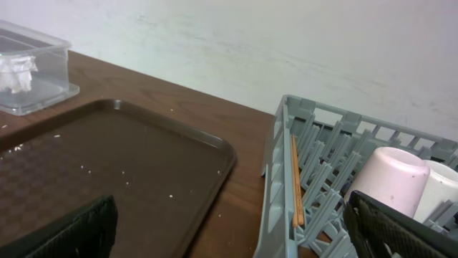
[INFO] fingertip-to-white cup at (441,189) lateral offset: 10.7 in to the right.
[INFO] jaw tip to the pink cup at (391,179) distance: 9.7 in.
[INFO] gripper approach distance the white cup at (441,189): 6.5 in.
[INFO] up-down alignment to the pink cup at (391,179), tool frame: 3.5 in down.
